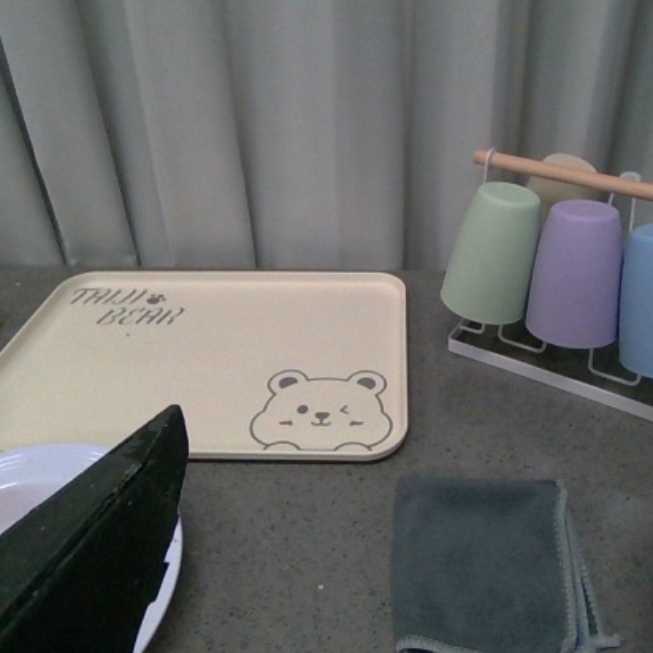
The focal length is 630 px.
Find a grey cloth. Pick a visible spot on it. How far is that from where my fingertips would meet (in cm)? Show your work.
Where the fingertips would meet: at (434, 422), depth: about 10.0 cm
Grey cloth: at (490, 577), depth: about 39.1 cm
Ahead = object depth - fingertip depth = 39.1 - 10.0 = 29.1 cm
Right of the fingertips: about 5.8 cm
Down from the fingertips: about 16.3 cm
Total distance = sqrt(ahead^2 + right^2 + down^2) = sqrt(29.1^2 + 5.8^2 + 16.3^2) = 33.9 cm
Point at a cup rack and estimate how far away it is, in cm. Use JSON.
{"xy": [593, 374], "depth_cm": 56.3}
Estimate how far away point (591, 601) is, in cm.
38.0
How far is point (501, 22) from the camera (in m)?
0.610
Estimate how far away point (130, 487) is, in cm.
8.1
